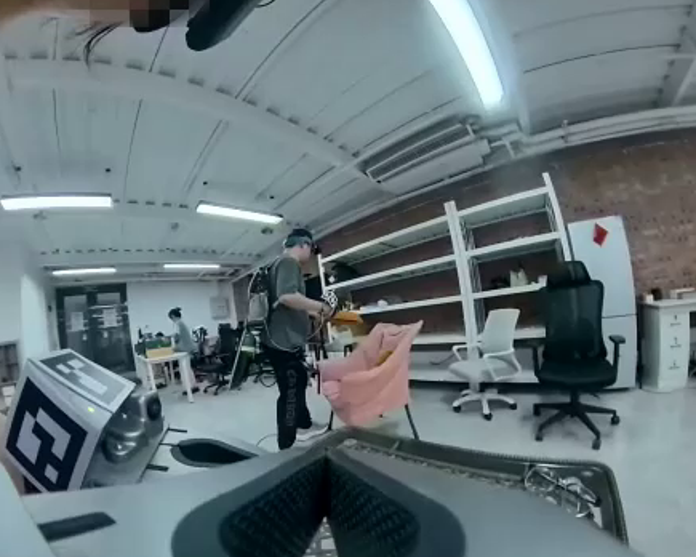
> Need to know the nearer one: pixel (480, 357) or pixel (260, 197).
pixel (480, 357)
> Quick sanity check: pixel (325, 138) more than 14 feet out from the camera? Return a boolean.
false
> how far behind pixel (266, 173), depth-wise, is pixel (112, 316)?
2.6 feet
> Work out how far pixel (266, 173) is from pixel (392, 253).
5.7 feet
